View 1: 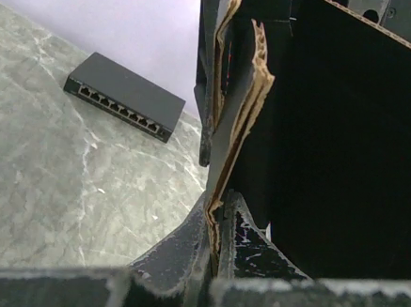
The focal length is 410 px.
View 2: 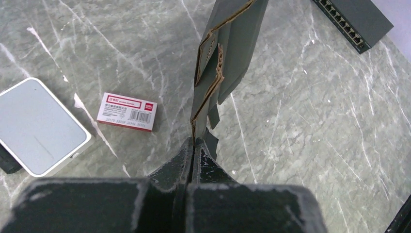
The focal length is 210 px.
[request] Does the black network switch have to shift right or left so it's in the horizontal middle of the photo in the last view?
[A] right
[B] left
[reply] [B] left
